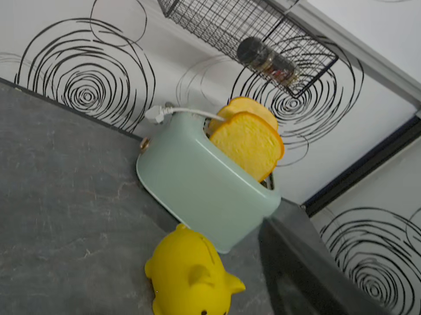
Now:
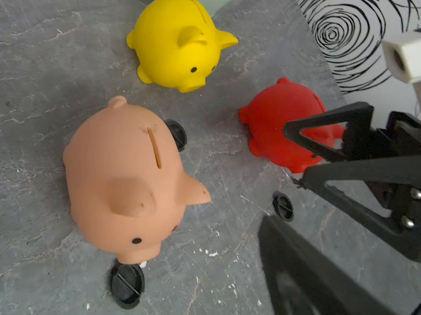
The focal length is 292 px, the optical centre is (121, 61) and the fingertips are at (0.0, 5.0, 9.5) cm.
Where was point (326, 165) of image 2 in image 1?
out of view
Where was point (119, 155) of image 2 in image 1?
out of view
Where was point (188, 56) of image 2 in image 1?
[198, 297]
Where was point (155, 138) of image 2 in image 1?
out of view
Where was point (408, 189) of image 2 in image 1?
out of view
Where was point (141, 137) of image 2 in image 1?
out of view
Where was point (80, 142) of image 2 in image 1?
out of view
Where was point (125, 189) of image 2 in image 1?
out of view
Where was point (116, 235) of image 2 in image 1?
out of view
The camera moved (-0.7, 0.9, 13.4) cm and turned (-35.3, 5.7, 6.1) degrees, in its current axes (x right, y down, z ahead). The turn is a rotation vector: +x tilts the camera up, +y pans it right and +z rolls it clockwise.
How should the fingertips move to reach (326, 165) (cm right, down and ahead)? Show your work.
Same point in image 1: out of view, so can't triangulate
Estimated depth ≈ 22.3 cm
Right of the camera ≈ 15.7 cm
Down from the camera ≈ 7.4 cm
From the fingertips = (right, down, depth) - fingertips = (15.7, 7.4, 22.3) - (0.0, 5.0, 9.5) = (15.7, 2.4, 12.8) cm
Is that point where the fingertips would close? no
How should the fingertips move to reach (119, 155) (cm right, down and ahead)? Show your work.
Same point in image 1: out of view, so can't triangulate
Estimated depth ≈ 22.8 cm
Right of the camera ≈ -0.2 cm
Down from the camera ≈ 6.9 cm
From the fingertips = (right, down, depth) - fingertips = (-0.2, 6.9, 22.8) - (0.0, 5.0, 9.5) = (-0.2, 1.9, 13.3) cm
Is that point where the fingertips would close? no
